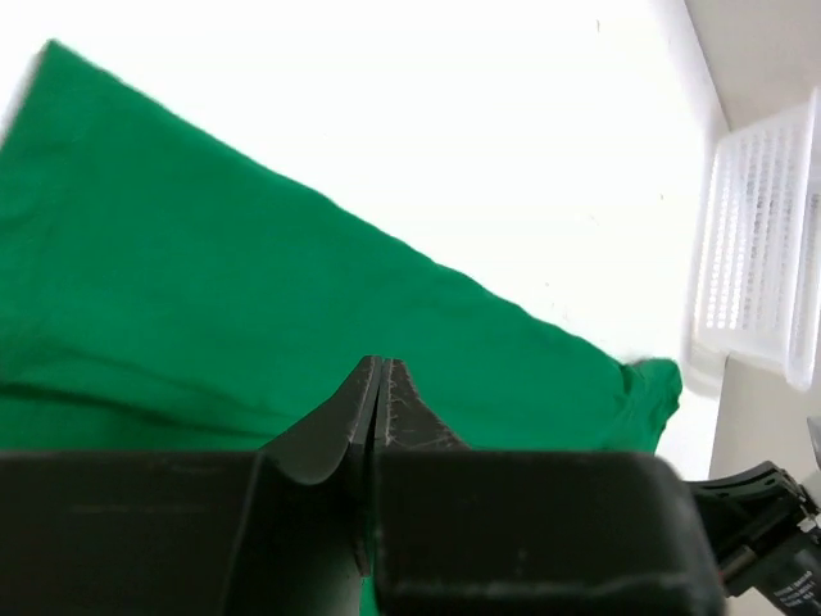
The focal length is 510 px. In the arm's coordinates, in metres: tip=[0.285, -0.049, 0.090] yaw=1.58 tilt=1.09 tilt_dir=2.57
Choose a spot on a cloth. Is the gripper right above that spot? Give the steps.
Cloth: pixel (193, 298)
Going straight down, the gripper lands at: (249, 347)
Offset right in the picture ≈ -0.024 m
Offset up in the picture ≈ 0.020 m
Picture right, in the arm's axes = (cos(yaw), sin(yaw)) = (cos(1.58), sin(1.58)) = (-0.009, 1.000)
Picture up, in the arm's axes = (-sin(yaw), cos(yaw)) = (-1.000, -0.009)
Move = offset right * picture right + offset up * picture up = -0.024 * (-0.009, 1.000) + 0.020 * (-1.000, -0.009) = (-0.020, -0.024) m
New position = tip + move = (0.285, -0.049) + (-0.020, -0.024) = (0.265, -0.073) m
Distance to move = sqrt((-0.020)^2 + (-0.024)^2) = 0.031 m
Lined up (within 0.02 m)? 0.031 >= 0.02, so no
